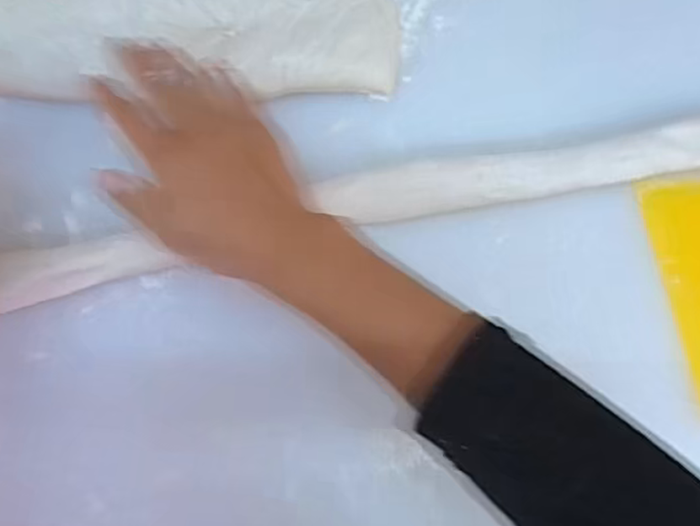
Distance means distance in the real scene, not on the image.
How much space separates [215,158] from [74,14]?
0.180m

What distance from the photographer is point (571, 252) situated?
426mm

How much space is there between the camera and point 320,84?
41.5cm

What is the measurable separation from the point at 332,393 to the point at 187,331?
0.341 ft

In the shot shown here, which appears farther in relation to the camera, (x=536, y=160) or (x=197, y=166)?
(x=536, y=160)

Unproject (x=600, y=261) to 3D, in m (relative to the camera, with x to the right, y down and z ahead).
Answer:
(0.160, -0.001, 0.424)

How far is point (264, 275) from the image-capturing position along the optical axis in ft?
1.112

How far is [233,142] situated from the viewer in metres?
0.324

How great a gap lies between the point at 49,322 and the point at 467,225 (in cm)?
28.1

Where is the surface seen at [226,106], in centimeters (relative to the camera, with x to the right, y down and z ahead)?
(-6.5, -8.2, 32.3)

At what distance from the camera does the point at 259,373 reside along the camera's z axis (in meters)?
0.421

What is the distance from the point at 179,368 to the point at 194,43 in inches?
8.59

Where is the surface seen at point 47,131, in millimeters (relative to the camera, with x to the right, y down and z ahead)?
(-211, -92, 422)

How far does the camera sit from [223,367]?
1.382ft

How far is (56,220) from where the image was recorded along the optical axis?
41.7 cm

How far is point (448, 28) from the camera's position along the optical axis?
0.445 metres

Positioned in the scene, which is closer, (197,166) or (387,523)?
(197,166)

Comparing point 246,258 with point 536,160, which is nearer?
point 246,258

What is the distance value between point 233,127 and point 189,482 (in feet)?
0.794

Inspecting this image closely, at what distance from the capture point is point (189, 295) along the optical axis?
419 mm

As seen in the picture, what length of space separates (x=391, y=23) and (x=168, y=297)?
23.8 centimetres
